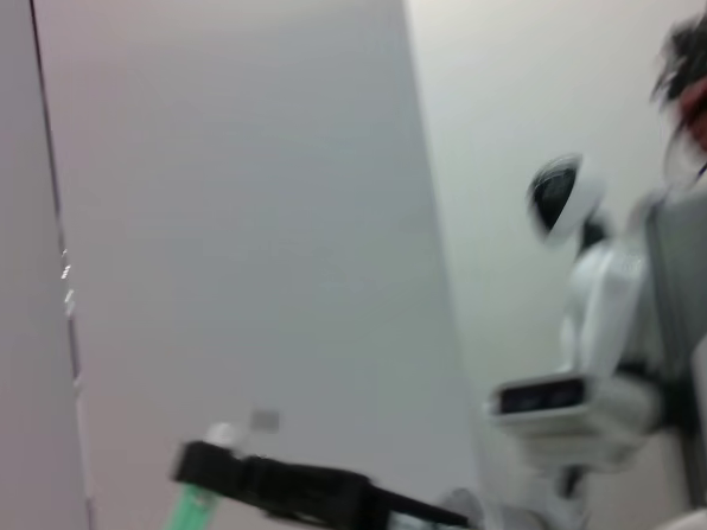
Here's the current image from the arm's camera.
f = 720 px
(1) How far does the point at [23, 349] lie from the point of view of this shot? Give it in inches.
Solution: 26 in
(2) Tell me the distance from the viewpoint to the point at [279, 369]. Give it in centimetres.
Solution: 71 cm
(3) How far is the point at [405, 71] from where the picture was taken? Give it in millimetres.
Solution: 685 mm
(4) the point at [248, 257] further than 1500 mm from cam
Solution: no
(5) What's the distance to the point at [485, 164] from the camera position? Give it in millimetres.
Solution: 2241 mm
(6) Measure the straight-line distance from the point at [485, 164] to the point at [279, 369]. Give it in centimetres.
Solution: 166 cm
